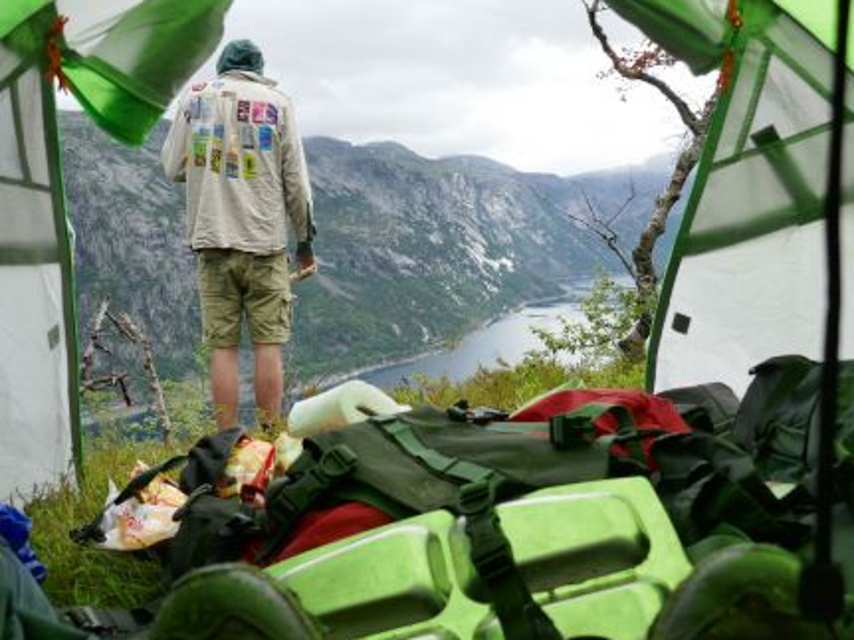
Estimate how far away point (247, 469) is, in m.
3.07
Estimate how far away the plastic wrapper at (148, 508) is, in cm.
295.9
